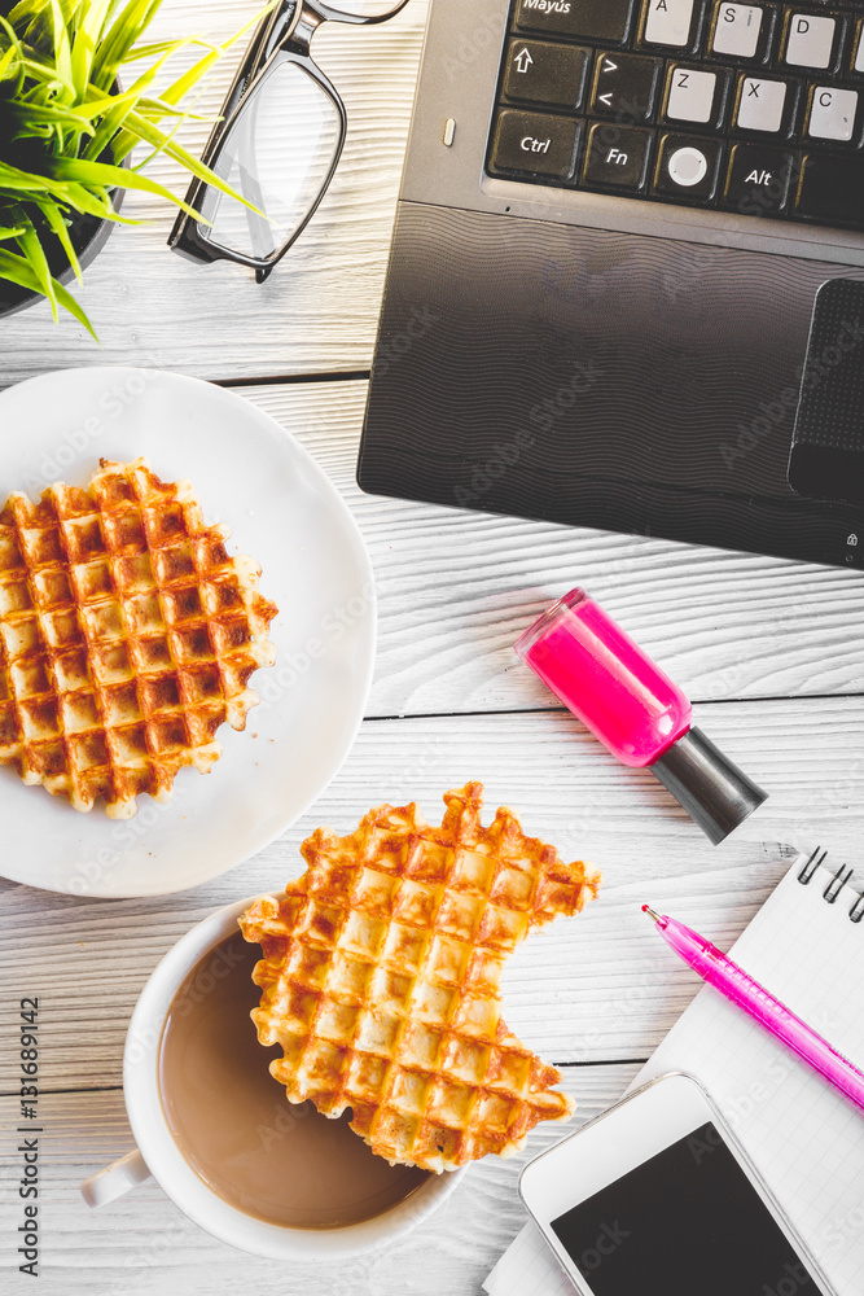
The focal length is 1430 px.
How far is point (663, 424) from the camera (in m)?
0.38
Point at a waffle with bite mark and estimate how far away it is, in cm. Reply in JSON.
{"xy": [411, 977], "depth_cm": 37.9}
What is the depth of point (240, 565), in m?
0.39
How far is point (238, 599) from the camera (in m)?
0.39
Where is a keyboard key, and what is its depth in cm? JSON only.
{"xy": [545, 73], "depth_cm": 35.9}
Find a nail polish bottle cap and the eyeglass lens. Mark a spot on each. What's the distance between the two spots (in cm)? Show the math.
Nail polish bottle cap: at (707, 784), depth ≈ 40.6 cm
Eyeglass lens: at (272, 161), depth ≈ 40.1 cm
Gap across the image ≈ 21.4 cm
Depth gap = 40.6 - 40.1 = 0.5 cm
Straight-line distance = sqrt(gap across the image^2 + depth gap^2) = sqrt(21.4^2 + 0.5^2) = 21.4 cm
